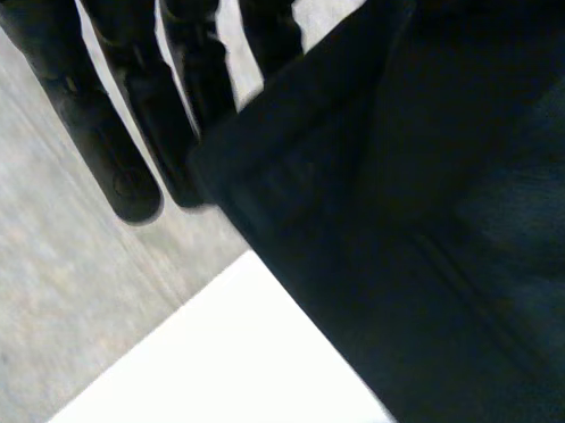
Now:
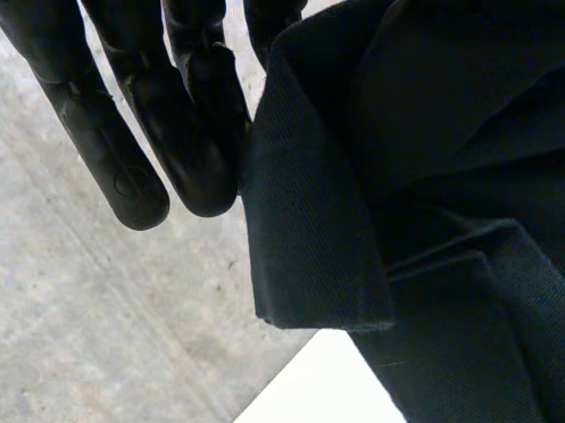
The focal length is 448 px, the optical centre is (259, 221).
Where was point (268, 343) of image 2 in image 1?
[222, 239]
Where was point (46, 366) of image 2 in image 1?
[0, 243]
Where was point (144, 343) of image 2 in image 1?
[98, 230]
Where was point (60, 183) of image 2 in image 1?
[12, 67]
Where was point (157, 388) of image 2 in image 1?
[110, 271]
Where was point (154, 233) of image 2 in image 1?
hidden
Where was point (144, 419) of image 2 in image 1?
[97, 297]
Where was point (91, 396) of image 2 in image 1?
[45, 273]
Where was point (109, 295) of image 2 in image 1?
[63, 181]
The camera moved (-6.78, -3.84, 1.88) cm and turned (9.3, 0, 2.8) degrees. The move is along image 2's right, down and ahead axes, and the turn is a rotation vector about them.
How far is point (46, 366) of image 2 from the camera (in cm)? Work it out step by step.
In image 1: (0, 243)
Lens distortion: small
Corrected for the turn = (0, 243) rotated by (-9.3, 0, -2.8) degrees = (-3, 330)
Disparity in x = -3 − 46 = -49 px
Pixels from centre = -3 − 259 = -262 px
Depth = (focal length × move right − pixels from centre × move ahead) ÷ disparity = (448 × (-6.78) − (-262) × 1.88) ÷ (-49) = (-3037.44 − (-492.56)) ÷ (-49) = -2544.88 ÷ (-49) = 51.9 cm
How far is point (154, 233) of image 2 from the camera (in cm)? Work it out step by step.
In image 1: hidden, so can't triangulate
Depth by eye ≈ 60.3 cm
